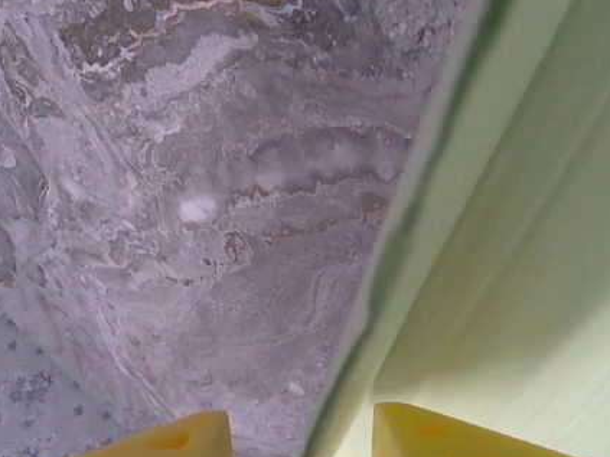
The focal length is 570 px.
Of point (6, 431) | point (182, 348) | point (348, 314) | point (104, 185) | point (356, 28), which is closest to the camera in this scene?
point (356, 28)

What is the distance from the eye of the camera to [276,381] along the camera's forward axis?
0.31 meters

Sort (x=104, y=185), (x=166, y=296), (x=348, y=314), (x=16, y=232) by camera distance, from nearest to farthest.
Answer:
(x=348, y=314) < (x=104, y=185) < (x=166, y=296) < (x=16, y=232)

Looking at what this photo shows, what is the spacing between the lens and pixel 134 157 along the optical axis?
0.864 ft

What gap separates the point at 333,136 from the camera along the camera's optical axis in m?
0.18

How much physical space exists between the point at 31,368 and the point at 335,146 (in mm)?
617

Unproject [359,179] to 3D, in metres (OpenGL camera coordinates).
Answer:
(0.018, 0.016, -0.186)

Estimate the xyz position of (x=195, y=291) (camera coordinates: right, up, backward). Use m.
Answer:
(-0.060, -0.035, -0.309)

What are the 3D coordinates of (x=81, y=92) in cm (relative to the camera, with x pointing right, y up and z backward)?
(-10.4, 6.3, -25.9)

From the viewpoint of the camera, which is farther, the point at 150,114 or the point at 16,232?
the point at 16,232

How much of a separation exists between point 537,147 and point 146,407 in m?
0.46

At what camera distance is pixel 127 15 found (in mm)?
207

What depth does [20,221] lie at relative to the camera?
1.363 feet

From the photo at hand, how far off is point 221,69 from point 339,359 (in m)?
0.13

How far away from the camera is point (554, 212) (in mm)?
141

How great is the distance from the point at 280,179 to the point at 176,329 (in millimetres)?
181

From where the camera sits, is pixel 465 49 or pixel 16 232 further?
pixel 16 232

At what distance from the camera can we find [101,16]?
8.55 inches

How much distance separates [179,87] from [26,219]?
0.836 feet

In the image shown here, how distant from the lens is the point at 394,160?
0.17 metres

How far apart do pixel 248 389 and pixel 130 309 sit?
0.10 meters

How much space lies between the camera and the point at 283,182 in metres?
0.21

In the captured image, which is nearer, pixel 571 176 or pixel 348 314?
pixel 571 176
